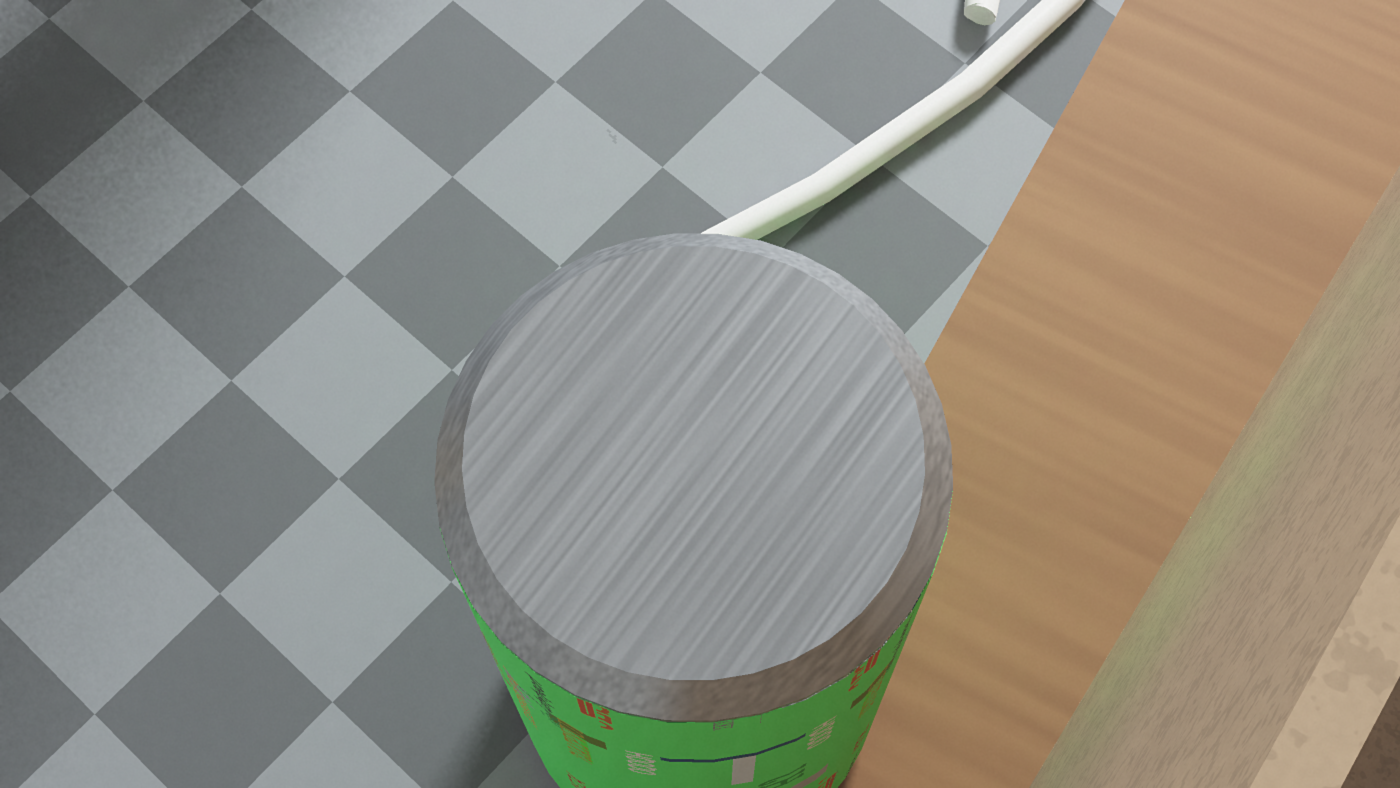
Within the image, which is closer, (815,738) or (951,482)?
(951,482)

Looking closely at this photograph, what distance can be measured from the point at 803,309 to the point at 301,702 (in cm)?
15.3

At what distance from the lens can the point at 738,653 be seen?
21.3 centimetres

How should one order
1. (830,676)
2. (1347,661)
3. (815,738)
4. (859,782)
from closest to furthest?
(1347,661) → (830,676) → (815,738) → (859,782)

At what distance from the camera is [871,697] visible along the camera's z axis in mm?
254

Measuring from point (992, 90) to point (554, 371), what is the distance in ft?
0.617

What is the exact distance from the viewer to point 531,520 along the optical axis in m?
0.219

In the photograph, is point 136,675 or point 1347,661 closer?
point 1347,661

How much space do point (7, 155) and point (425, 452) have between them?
0.378 feet

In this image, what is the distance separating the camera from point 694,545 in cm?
21.8

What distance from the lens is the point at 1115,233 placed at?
0.371 m

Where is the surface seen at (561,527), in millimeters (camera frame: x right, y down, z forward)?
(-17, 16, 219)

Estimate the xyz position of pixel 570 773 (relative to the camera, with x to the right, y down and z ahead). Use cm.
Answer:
(-2.1, 6.1, 28.4)

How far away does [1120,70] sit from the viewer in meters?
0.386

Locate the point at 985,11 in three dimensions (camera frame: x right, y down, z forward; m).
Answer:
(0.062, -0.083, 0.387)

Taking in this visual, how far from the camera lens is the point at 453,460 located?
0.735 ft

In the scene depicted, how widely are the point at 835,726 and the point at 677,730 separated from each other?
36 mm

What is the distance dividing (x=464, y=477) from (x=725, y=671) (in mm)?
41

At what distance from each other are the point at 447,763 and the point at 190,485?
77mm

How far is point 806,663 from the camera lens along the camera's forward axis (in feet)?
0.700

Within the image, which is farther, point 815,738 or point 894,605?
point 815,738

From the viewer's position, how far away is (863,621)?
21.5 cm

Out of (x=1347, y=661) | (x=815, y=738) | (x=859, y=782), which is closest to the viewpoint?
(x=1347, y=661)
